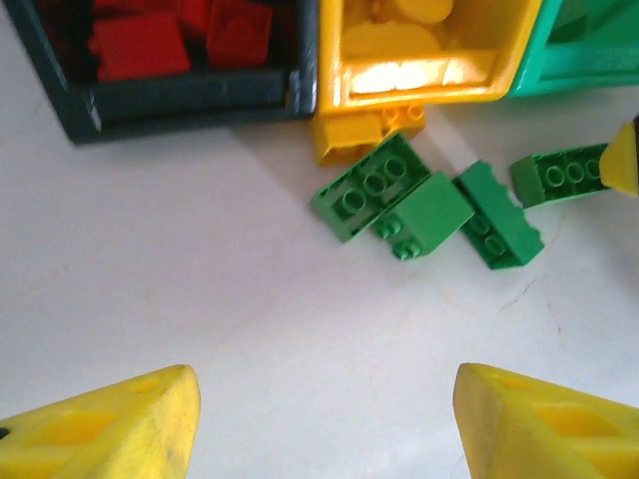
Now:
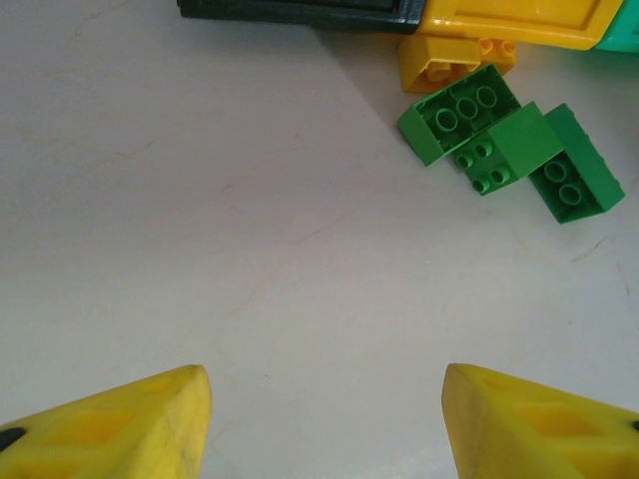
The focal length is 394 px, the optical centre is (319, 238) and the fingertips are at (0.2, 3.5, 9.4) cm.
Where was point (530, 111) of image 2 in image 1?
[436, 182]
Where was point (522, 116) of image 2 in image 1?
[429, 187]
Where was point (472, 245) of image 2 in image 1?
[397, 313]
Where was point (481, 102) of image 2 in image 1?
[390, 173]
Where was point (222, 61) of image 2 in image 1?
[129, 171]
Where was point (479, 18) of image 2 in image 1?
[376, 95]
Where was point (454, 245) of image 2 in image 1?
[378, 316]
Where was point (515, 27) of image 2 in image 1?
[417, 95]
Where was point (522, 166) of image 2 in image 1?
[431, 239]
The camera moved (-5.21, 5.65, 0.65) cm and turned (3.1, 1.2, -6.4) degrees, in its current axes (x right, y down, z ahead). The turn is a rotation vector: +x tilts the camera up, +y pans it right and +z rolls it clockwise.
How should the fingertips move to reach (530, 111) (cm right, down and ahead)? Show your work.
In image 1: (436, 182)
Lens distortion: small
Without the rotation = (436, 182) rotated by (-3.1, -1.2, 6.4) degrees = (431, 217)
Parallax in y = 217 − 111 = 106 px
Pixels from centre = 217 − 238 = -21 px
Depth = (focal length × move down − pixels from centre × move ahead) / parallax = (394 × 5.65 − (-21) × 0.65) / 106 = (2226.1 − (-13.65)) / 106 = 2239.75 / 106 = 21.1 cm
Right of the camera = (x − centre x) × depth / focal length = (530 − 319) × 21.1 / 394 = 11.3 cm
Down from the camera = (y − centre y) × depth / focal length = (111 − 238) × 21.1 / 394 = -6.8 cm
From the fingertips = (right, down, depth) − fingertips = (11.3, -6.8, 21.1) − (0.2, 3.5, 9.4) = (11.1, -10.3, 11.7) cm
Would the fingertips close on that exact spot? no
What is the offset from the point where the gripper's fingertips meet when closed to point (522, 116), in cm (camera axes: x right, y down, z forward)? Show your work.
In image 1: (429, 187)
Lens distortion: small
Without the rotation = (429, 187) rotated by (-3.1, -1.2, 6.4) degrees = (423, 221)
Parallax in y = 221 − 116 = 105 px
Pixels from centre = 221 − 238 = -17 px
Depth = (focal length × move down − pixels from centre × move ahead) / parallax = (394 × 5.65 − (-17) × 0.65) / 105 = (2226.1 − (-11.05)) / 105 = 2237.15 / 105 = 21.3 cm
Right of the camera ≈ 11.1 cm
Down from the camera ≈ -6.7 cm
From the fingertips = (right, down, depth) − fingertips = (11.1, -6.7, 21.3) − (0.2, 3.5, 9.4) = (10.9, -10.2, 11.9) cm
Would the fingertips close on that exact spot? no
